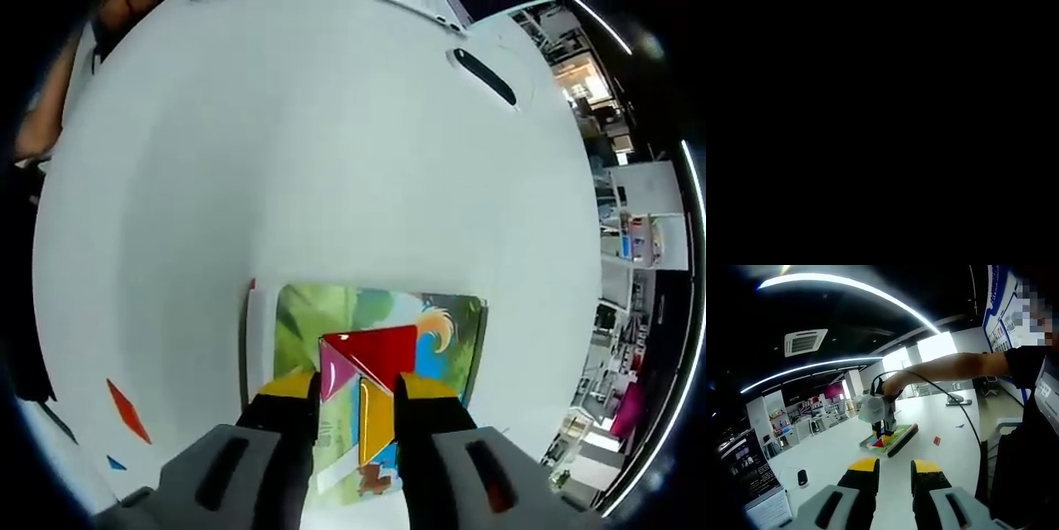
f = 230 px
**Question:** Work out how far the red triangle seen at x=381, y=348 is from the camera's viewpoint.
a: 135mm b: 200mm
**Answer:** a: 135mm

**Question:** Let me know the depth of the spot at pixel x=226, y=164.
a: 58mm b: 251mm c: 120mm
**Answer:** c: 120mm

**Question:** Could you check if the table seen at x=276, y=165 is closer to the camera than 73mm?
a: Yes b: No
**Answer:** b: No

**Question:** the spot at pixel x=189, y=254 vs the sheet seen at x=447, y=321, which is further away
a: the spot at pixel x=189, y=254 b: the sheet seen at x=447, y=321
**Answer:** b: the sheet seen at x=447, y=321

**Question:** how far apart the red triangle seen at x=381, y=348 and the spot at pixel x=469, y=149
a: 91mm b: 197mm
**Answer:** b: 197mm

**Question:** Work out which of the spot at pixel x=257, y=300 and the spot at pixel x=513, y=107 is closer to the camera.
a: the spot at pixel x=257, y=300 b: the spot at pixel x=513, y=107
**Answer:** a: the spot at pixel x=257, y=300

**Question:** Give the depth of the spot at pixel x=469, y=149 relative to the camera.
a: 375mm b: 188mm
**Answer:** b: 188mm

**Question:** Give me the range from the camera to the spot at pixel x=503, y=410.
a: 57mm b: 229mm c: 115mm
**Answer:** b: 229mm

